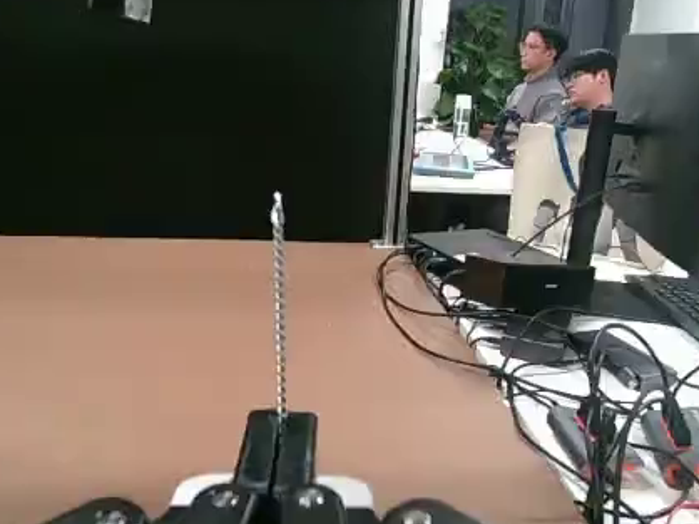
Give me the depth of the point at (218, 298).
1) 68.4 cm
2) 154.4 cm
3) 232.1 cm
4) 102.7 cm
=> 4
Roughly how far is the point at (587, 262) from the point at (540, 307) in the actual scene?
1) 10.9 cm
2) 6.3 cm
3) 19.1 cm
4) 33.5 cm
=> 3
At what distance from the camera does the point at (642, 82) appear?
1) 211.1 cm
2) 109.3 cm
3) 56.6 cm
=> 2
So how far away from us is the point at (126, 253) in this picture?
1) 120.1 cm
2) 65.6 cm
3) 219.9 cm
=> 1
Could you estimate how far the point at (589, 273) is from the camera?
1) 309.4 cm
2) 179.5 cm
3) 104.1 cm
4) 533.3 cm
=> 3
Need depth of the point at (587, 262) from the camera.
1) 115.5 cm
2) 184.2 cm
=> 1
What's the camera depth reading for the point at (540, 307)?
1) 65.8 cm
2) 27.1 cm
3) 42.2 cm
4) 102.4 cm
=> 4
